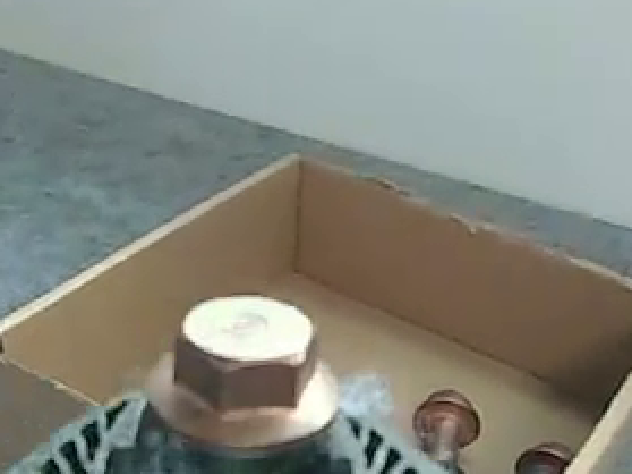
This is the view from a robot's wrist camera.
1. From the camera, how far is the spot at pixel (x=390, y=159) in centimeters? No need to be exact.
50 centimetres
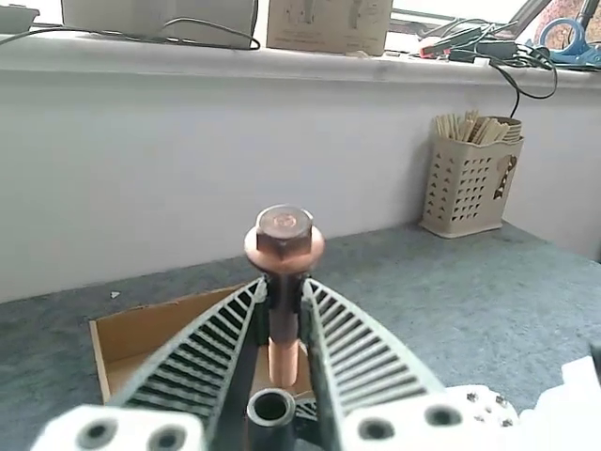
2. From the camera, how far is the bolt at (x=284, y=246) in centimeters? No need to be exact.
12 centimetres
